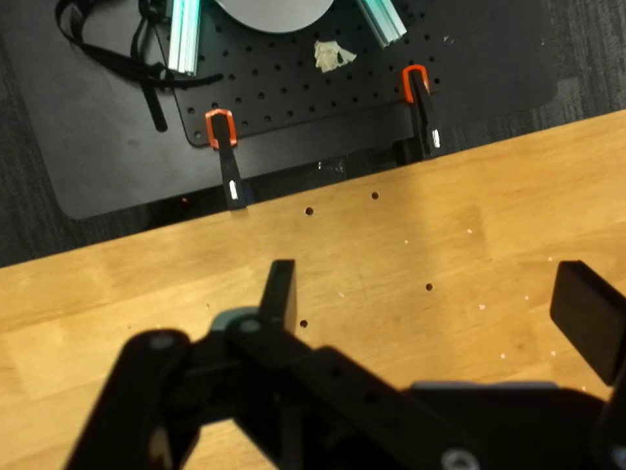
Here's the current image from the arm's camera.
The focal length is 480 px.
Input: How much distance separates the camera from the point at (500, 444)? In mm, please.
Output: 80 mm.
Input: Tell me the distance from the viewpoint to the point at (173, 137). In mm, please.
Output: 544 mm.
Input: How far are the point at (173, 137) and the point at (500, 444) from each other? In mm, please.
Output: 521 mm.
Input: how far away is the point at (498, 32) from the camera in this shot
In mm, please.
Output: 584 mm.
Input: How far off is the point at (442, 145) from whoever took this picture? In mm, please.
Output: 621 mm.
